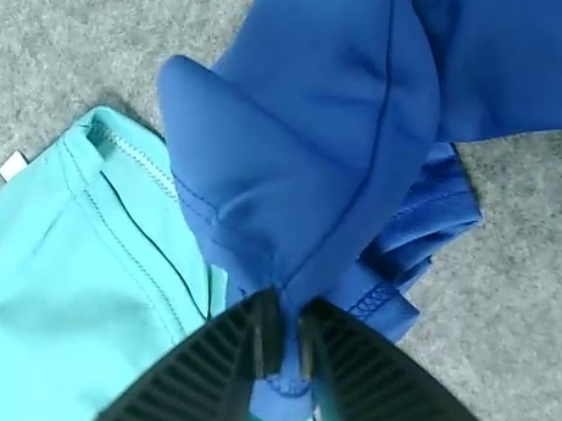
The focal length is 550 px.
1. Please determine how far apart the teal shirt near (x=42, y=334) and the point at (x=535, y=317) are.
19.0 cm
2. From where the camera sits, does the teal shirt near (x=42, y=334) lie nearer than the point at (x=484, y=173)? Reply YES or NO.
NO
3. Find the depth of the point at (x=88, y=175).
21.1 cm
